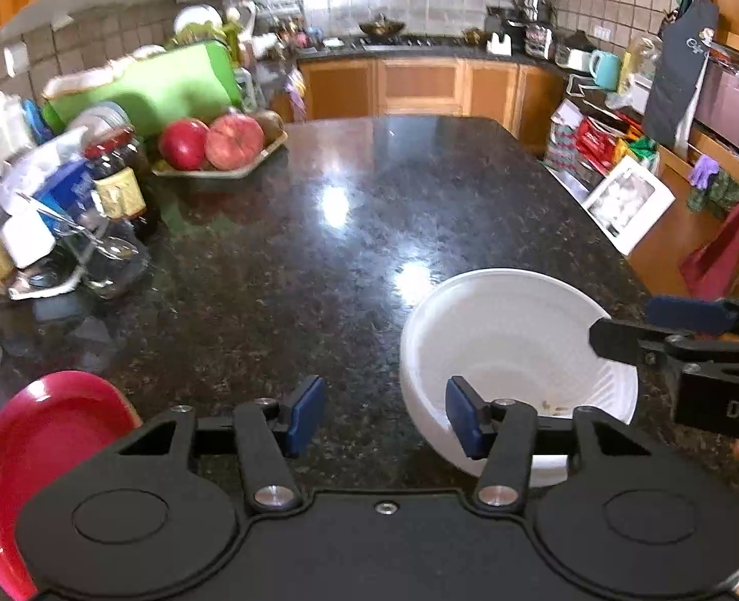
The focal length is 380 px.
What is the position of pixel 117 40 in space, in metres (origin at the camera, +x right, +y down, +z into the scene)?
(-0.998, -0.997, 0.961)

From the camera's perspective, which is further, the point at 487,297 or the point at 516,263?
the point at 516,263

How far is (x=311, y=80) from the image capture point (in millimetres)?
2152

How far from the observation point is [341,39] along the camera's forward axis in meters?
2.30

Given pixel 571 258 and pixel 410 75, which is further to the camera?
pixel 410 75

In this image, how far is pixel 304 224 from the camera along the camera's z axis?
0.39m

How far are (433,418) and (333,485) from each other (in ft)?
0.30

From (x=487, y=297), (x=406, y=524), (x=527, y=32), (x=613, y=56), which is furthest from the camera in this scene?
(x=527, y=32)

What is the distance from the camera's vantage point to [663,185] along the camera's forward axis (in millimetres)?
1108

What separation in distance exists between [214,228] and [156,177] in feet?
0.74

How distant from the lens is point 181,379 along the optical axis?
0.26 metres

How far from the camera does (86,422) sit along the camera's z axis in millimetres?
211

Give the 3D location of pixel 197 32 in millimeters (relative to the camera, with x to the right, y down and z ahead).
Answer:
(-826, -1242, 1313)

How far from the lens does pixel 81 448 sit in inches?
7.78

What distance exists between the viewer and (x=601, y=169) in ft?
5.56

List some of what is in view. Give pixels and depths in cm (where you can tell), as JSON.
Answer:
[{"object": "white bowl", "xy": [517, 351], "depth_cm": 19.3}, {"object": "glass", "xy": [105, 260]}, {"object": "green board", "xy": [151, 87], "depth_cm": 49.9}, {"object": "dark granite counter", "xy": [334, 249], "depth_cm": 35.5}, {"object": "dark jar", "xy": [118, 178], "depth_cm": 32.8}, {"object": "red plate", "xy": [39, 453]}]

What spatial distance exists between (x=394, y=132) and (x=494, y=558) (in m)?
0.60

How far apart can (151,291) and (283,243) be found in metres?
0.14
